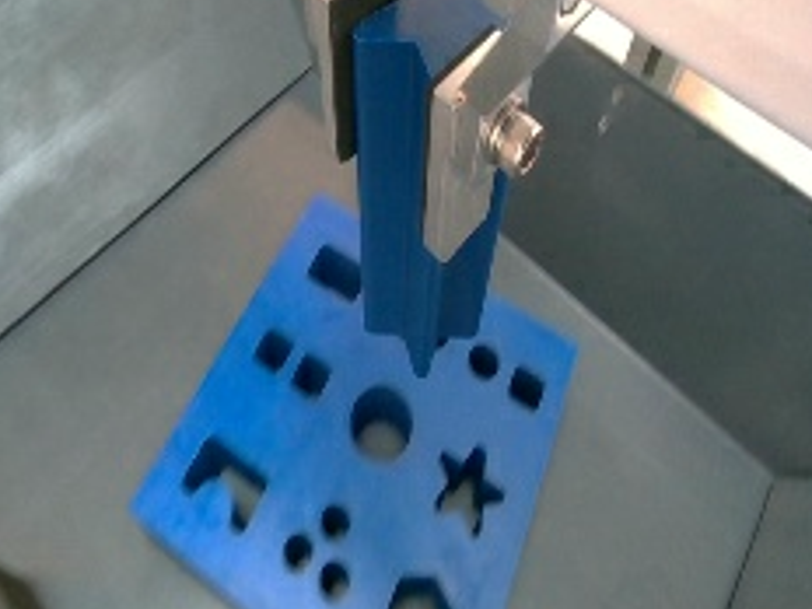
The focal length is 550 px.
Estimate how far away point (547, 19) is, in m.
0.097
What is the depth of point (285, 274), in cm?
42.5
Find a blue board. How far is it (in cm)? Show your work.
Position in the image: (372, 519)
Opposite edges: (207, 375), (517, 557)
Size in pixels = sqrt((517 - 207)^2 + (557 - 375)^2) = 359 px
Physical size ≈ 22.8 cm
Distance from the camera = focal length * physical size / size in pixels = 550 * 22.8 / 359 = 34.9 cm
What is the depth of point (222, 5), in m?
0.540
